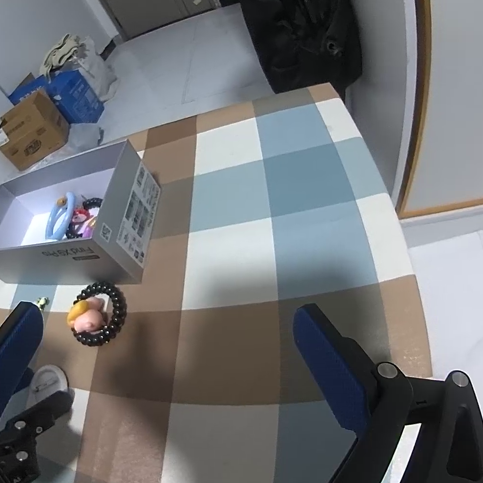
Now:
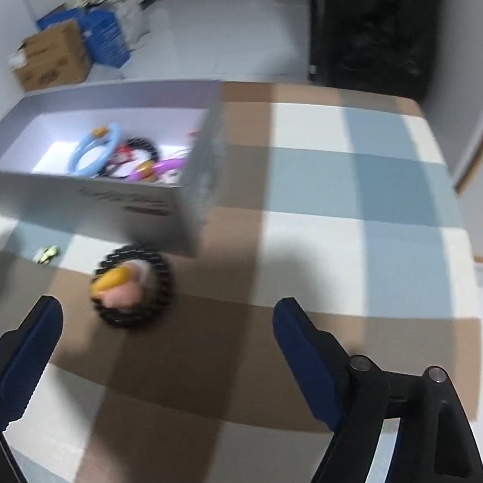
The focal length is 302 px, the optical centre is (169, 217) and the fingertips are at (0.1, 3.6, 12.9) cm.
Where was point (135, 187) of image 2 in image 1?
[70, 243]
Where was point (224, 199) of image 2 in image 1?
[158, 232]
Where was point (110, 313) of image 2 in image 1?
[82, 336]
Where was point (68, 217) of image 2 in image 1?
[50, 273]
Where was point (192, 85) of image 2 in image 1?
[110, 150]
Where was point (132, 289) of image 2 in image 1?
[94, 315]
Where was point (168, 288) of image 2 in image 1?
[120, 310]
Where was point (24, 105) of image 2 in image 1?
[1, 192]
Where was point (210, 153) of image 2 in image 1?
[132, 200]
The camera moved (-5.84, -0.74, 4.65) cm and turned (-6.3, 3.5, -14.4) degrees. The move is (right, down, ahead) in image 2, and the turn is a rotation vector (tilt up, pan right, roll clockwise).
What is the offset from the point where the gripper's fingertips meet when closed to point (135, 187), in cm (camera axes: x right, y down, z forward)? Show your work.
Same point in image 1: (70, 243)
Lens distortion: small
Corrected for the turn = (70, 243) rotated by (6.3, -3.5, 14.4) degrees = (50, 182)
Shift in x = 50 - 135 = -85 px
Pixels from centre = 50 - 169 = -119 px
Depth = (focal length * move right - pixels from centre * move ahead) / shift = (302 * (-5.84) - (-119) * 4.65) / (-85) = (-1763.68 - (-553.35)) / (-85) = -1210.33 / (-85) = 14.2 cm
Right of the camera = (x - centre x) * depth / focal length = (135 - 169) * 14.2 / 302 = -1.6 cm
Down from the camera = (y - centre y) * depth / focal length = (187 - 217) * 14.2 / 302 = -1.4 cm
Offset = (right, down, depth) - fingertips = (-1.6, -1.4, 14.2) - (0.1, 3.6, 12.9) = (-1.7, -5.0, 1.3) cm
If I closed now, would that point be between the fingertips? no
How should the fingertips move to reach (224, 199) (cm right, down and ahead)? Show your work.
Same point in image 1: (158, 232)
Lens distortion: small
Corrected for the turn = (158, 232) rotated by (6.3, -3.5, 14.4) degrees = (140, 194)
Shift in x = 140 - 224 = -84 px
Pixels from centre = 140 - 169 = -29 px
Depth = (focal length * move right - pixels from centre * move ahead) / shift = (302 * (-5.84) - (-29) * 4.65) / (-84) = (-1763.68 - (-134.85)) / (-84) = -1628.83 / (-84) = 19.4 cm
Right of the camera = (x - centre x) * depth / focal length = (224 - 169) * 19.4 / 302 = 3.5 cm
Down from the camera = (y - centre y) * depth / focal length = (199 - 217) * 19.4 / 302 = -1.2 cm
Offset = (right, down, depth) - fingertips = (3.5, -1.2, 19.4) - (0.1, 3.6, 12.9) = (3.4, -4.8, 6.5) cm
If I closed now, would that point be between the fingertips? no
